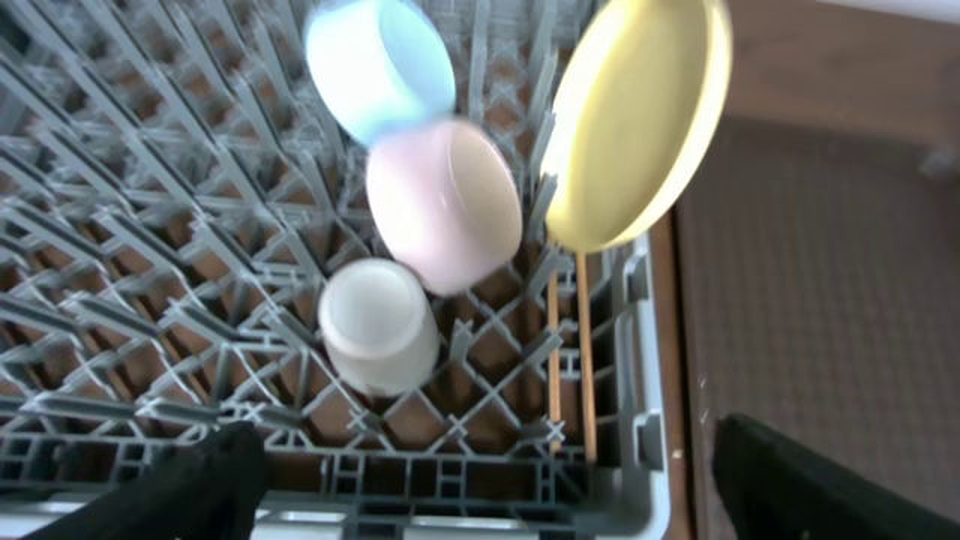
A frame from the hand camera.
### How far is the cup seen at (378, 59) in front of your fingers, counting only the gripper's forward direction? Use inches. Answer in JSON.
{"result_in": 10.6}

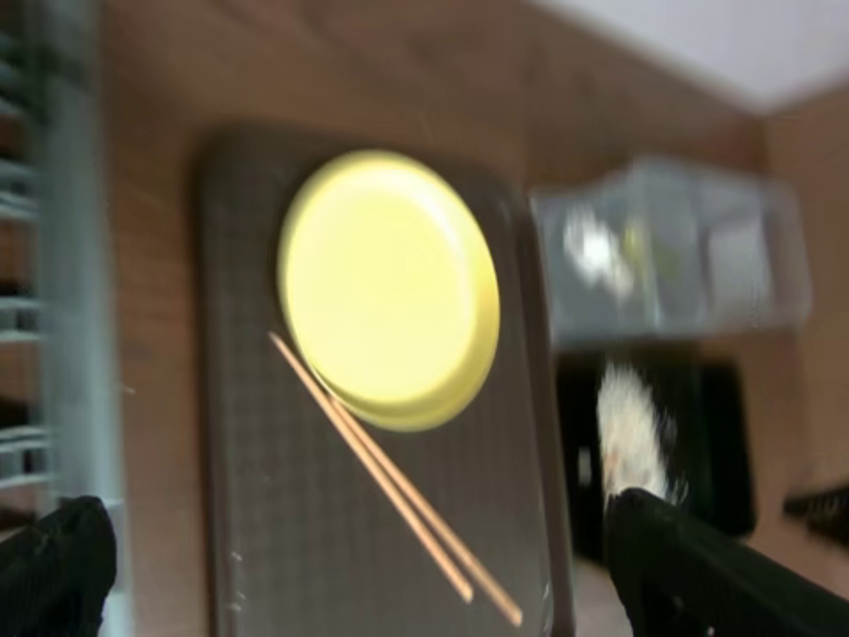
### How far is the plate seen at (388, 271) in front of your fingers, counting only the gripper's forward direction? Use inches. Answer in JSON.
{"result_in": 12.5}

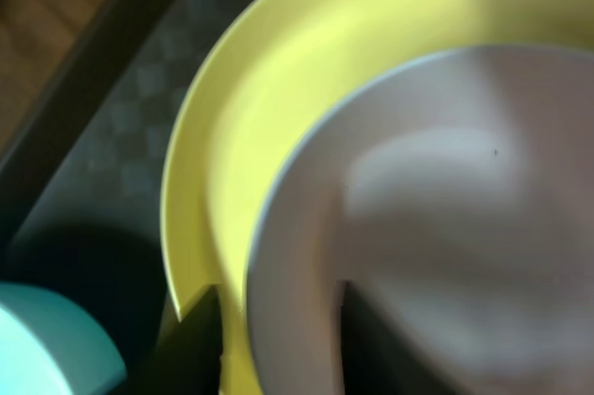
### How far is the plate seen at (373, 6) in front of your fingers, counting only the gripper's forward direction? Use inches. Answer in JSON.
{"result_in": 3.1}

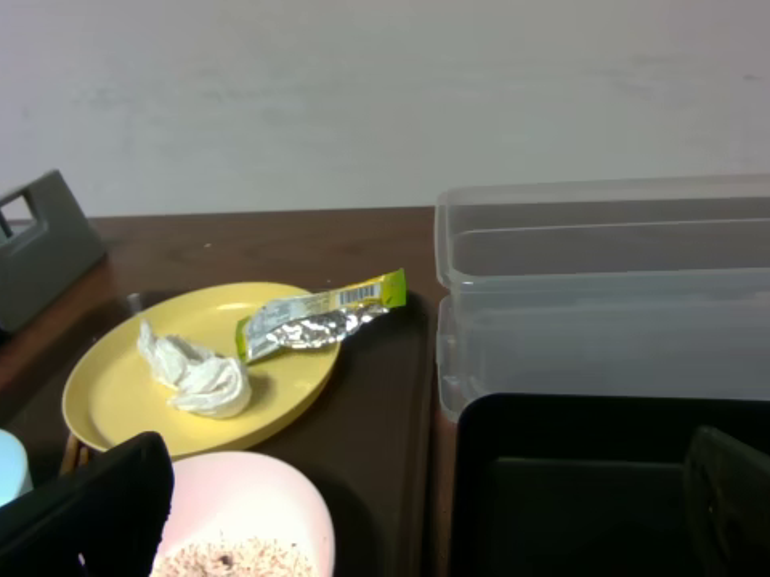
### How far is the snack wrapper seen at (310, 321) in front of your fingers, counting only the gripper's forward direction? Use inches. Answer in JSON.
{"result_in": 9.8}

